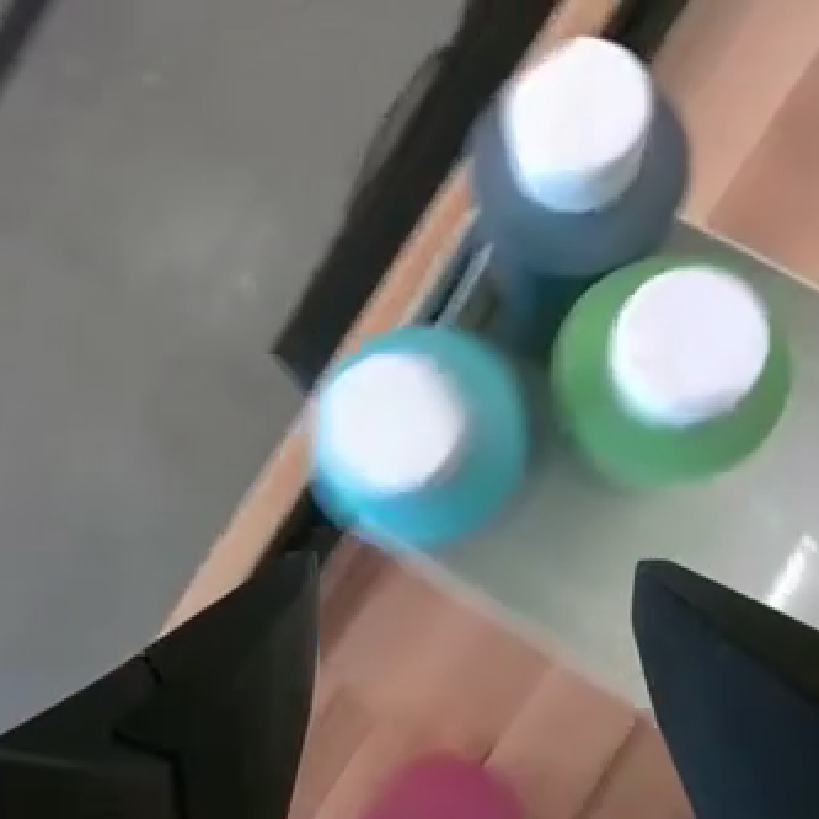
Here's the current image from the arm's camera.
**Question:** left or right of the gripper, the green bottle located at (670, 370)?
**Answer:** right

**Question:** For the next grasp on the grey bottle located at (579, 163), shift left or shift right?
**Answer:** right

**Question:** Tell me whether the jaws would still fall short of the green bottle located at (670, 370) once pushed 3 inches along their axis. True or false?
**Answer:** false

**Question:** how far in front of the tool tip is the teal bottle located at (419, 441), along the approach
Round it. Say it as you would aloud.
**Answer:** two inches

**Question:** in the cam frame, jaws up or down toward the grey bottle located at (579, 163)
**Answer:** up

